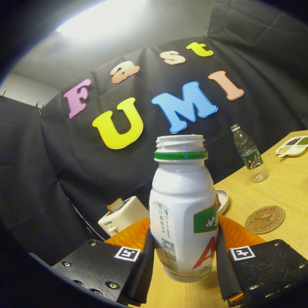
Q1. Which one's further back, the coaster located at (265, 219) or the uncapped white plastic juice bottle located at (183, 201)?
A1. the coaster

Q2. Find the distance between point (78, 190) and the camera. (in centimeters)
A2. 84.5 cm

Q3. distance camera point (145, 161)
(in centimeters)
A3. 83.2 cm

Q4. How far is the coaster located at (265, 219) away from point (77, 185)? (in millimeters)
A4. 1012 mm

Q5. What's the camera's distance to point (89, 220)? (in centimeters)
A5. 81.5 cm

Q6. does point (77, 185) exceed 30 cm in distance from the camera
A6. yep

